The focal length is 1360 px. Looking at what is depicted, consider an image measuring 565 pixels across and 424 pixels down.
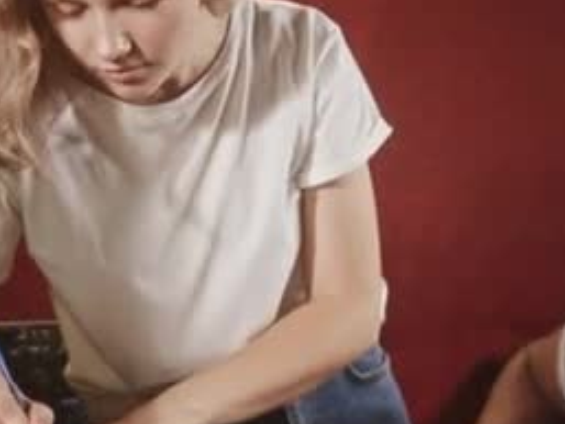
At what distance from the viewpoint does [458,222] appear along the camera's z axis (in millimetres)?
1136

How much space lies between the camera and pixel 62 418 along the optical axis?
1.25m

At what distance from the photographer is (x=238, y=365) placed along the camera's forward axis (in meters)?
1.22

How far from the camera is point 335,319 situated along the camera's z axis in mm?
1190

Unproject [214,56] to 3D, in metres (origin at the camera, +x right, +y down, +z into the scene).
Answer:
(-0.06, -0.14, 1.22)

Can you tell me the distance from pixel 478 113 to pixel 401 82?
7cm

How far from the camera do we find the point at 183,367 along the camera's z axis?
1238 millimetres

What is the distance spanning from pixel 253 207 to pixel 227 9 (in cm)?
18

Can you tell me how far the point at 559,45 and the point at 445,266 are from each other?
0.21 meters

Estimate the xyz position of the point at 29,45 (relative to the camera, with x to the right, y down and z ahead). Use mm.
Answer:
(-229, -151, 1216)

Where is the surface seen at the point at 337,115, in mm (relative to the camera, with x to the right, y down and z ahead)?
(48, -84, 1180)

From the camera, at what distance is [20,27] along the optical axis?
1.22 m

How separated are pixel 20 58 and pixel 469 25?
41cm

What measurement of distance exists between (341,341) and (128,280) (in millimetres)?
207

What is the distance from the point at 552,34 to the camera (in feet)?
3.57

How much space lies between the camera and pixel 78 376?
125 cm

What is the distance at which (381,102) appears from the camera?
3.78ft

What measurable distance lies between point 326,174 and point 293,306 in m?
0.12
